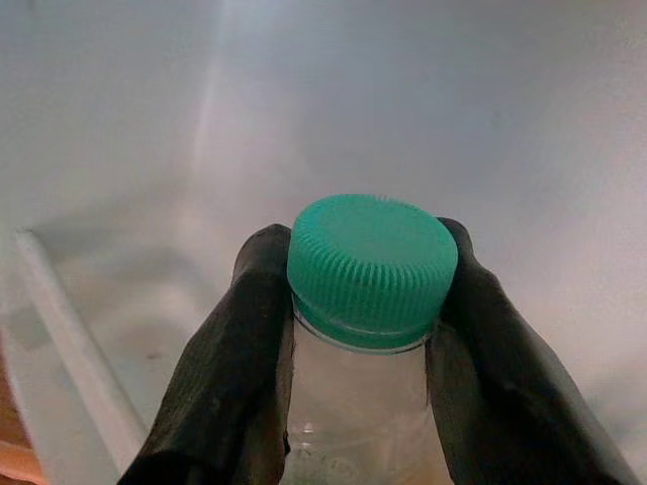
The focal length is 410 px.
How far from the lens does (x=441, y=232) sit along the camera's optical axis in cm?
7.8

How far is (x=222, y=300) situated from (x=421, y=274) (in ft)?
0.111

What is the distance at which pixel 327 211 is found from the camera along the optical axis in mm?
83

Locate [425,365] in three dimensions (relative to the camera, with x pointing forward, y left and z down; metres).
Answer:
(0.080, -0.020, 0.025)

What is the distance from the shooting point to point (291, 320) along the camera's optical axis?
0.072m

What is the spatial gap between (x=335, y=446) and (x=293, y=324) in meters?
0.041

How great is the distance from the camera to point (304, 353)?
7.6 centimetres

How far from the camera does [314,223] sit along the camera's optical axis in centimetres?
7.7

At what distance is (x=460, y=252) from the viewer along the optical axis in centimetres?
8.0

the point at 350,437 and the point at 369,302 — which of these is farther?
the point at 350,437

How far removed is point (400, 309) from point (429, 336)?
12 mm

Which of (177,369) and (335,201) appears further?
(335,201)

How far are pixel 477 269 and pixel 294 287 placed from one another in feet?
0.112

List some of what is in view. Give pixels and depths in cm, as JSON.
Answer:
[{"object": "green-capped bottle", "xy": [373, 267], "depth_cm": 6.7}]

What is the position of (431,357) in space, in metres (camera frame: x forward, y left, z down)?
(0.076, -0.021, 0.023)

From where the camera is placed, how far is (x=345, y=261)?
68 mm

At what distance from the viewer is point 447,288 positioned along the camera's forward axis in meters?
0.071
